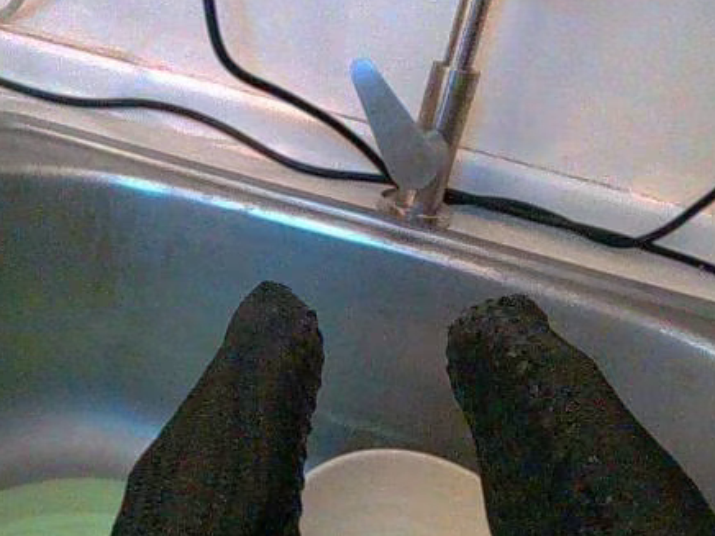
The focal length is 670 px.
> Estimate depth: the spot at (x=474, y=5). (in cm)
about 33.4 cm
> Based on this photo, what's the distance between the spot at (x=74, y=148) and the spot at (x=474, y=5) in cm?
about 22.9 cm
> Report the depth value at the spot at (x=399, y=268). (in cm)
about 35.2 cm
> What distance separates the spot at (x=74, y=148) from the camera in cm?
about 36.4 cm
> Depth estimate for the spot at (x=10, y=461), please. (in cm)
about 35.0 cm
> If I'm looking through this camera, how far away is the spot at (x=263, y=41) in cm?
about 41.6 cm
> Estimate depth: the spot at (x=456, y=36). (in cm)
about 34.4 cm
> distance from camera to the spot at (x=113, y=412) in cm?
about 37.9 cm
